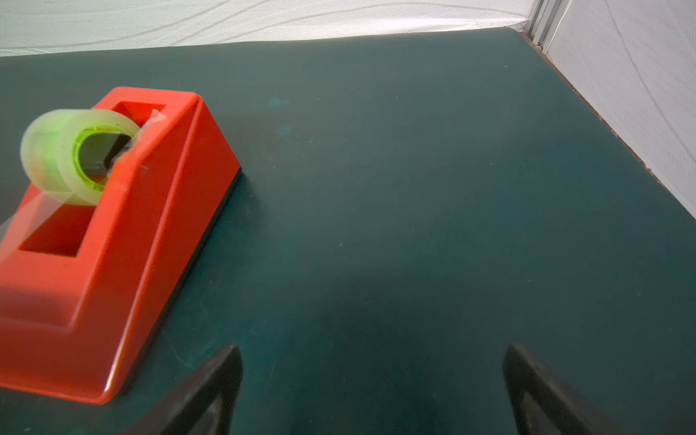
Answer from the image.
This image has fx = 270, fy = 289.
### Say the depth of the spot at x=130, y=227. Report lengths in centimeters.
roughly 13.8 centimeters

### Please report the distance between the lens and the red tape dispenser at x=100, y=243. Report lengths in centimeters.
roughly 12.9 centimeters

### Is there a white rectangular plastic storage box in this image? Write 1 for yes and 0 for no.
0

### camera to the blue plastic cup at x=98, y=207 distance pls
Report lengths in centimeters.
not visible

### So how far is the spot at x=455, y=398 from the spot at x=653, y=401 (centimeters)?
roughly 9.8 centimeters

